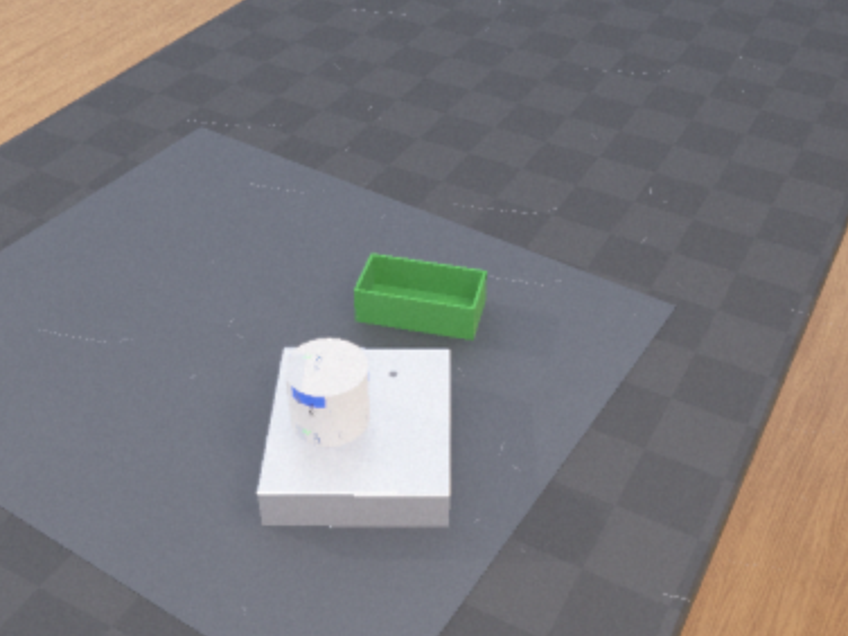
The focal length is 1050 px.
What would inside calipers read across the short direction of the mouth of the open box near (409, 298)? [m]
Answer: 0.033
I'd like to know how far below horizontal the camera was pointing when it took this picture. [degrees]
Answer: 41
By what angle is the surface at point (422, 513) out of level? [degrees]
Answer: 90
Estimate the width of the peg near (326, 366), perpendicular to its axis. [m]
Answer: 0.040
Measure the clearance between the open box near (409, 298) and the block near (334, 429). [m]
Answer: 0.036
